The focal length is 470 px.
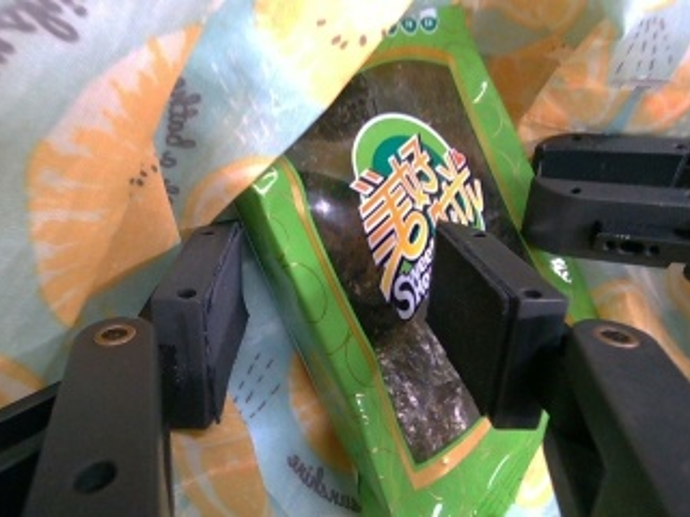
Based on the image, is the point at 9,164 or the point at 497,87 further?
the point at 497,87

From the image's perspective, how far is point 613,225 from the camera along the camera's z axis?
0.133 meters

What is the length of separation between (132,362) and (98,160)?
0.029 meters

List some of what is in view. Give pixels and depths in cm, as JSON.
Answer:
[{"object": "packet", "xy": [389, 216], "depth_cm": 11.6}]

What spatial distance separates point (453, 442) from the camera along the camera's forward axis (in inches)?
4.30

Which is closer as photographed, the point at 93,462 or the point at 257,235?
the point at 93,462

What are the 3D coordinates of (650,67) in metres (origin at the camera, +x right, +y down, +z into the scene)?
(0.084, -0.053, 0.136)

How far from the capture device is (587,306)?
15.3cm

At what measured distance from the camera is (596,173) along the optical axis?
15.0cm

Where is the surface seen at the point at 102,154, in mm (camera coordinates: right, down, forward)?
(-35, -15, 64)

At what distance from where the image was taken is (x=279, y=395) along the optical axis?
107 millimetres

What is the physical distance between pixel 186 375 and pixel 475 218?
0.095m

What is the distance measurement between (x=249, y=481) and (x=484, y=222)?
0.092 meters

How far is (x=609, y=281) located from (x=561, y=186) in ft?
0.124

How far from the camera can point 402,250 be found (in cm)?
11.6

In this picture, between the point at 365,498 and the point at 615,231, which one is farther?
the point at 615,231

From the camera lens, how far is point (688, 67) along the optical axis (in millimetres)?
137

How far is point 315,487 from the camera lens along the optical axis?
0.105 metres
